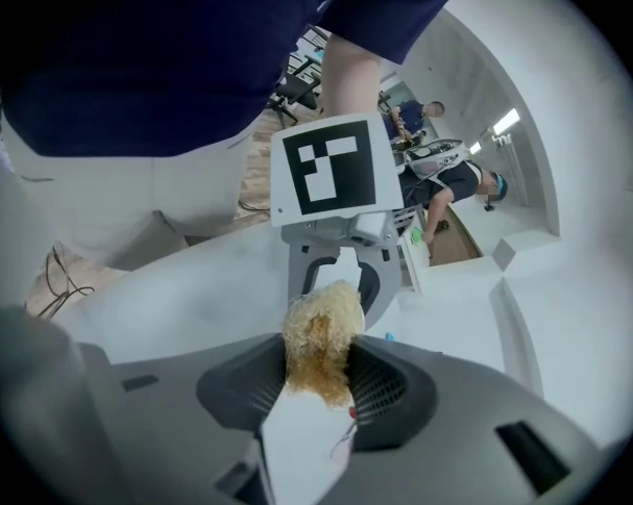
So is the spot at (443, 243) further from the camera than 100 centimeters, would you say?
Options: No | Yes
Yes

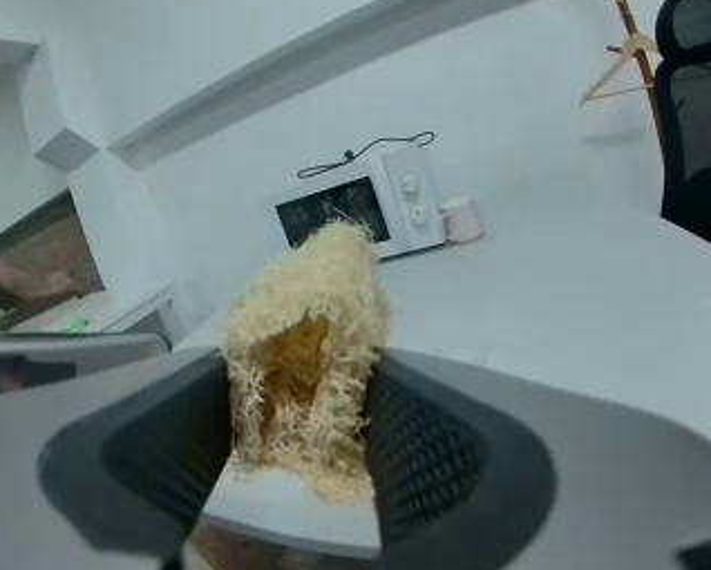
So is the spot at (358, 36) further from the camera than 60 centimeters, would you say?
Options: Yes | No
Yes

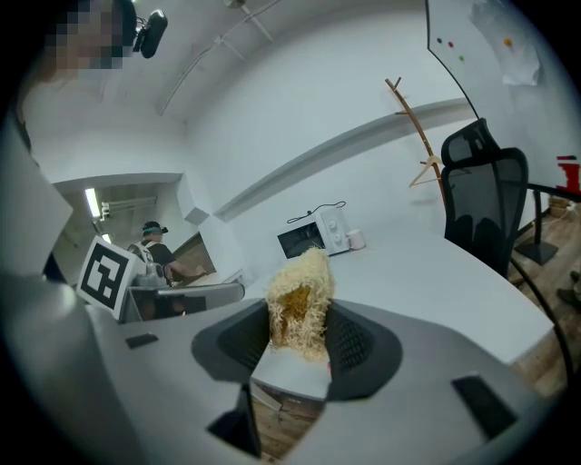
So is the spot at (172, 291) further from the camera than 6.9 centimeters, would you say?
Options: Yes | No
Yes

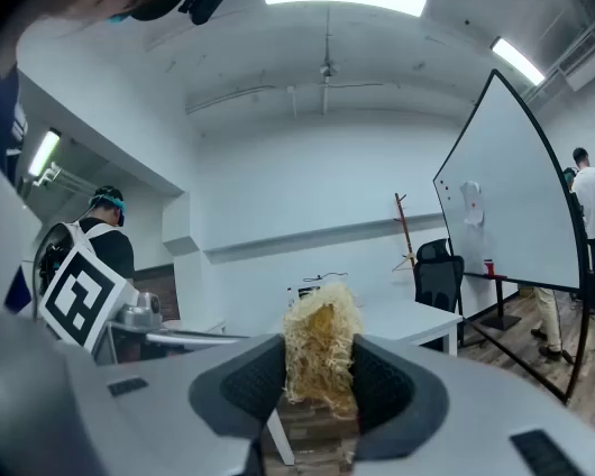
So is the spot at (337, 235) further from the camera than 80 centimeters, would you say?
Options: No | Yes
Yes

